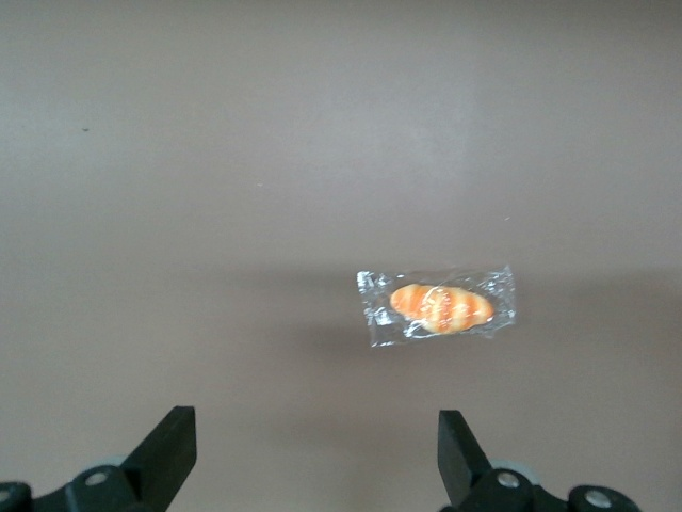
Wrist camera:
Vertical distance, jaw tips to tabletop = 40.2 cm
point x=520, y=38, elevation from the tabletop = 0.0 cm
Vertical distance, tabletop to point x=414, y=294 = 2.2 cm
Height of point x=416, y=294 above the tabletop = 2.4 cm
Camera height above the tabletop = 55.5 cm
